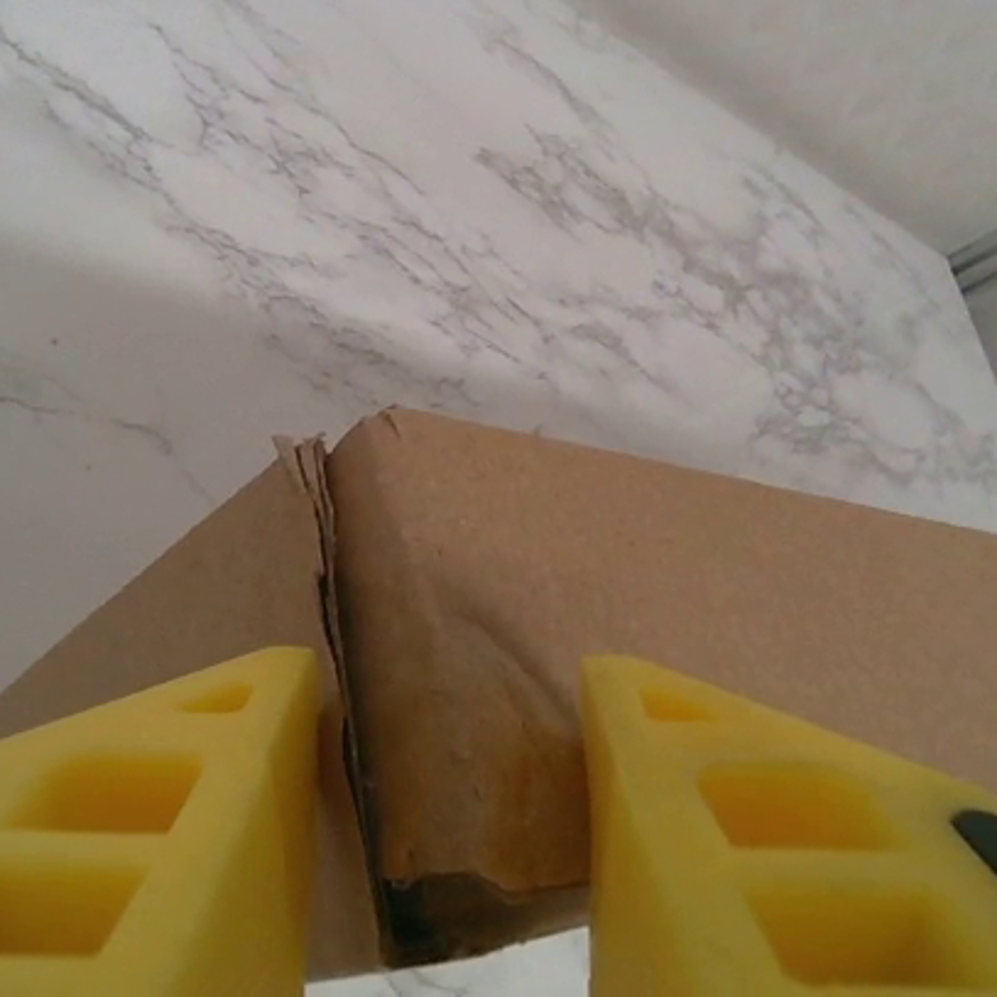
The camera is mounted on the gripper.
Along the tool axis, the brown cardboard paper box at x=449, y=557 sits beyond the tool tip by 0.013 m.
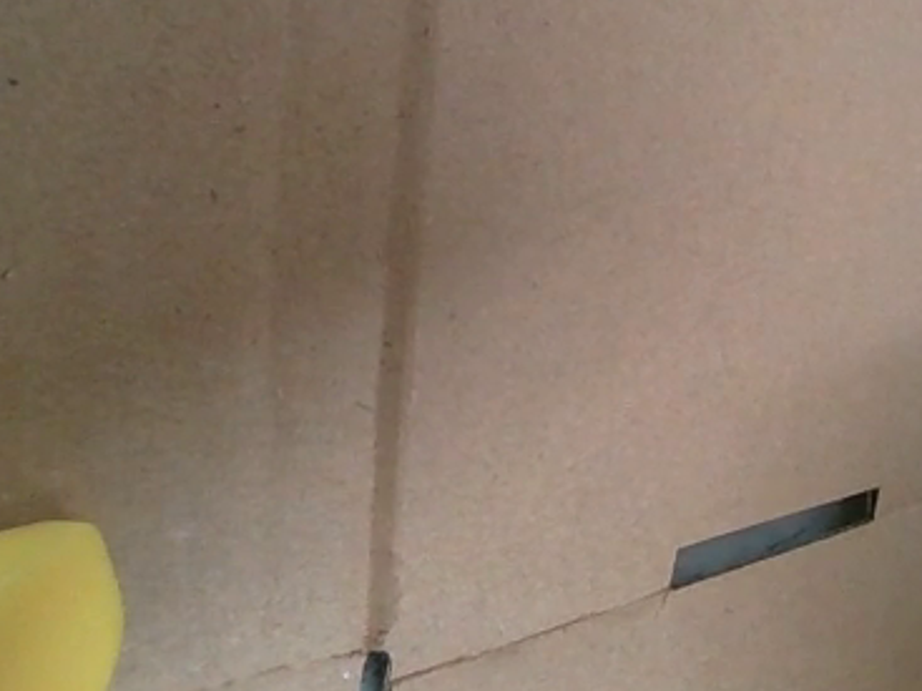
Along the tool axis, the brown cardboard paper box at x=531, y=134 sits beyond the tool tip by 0.047 m.
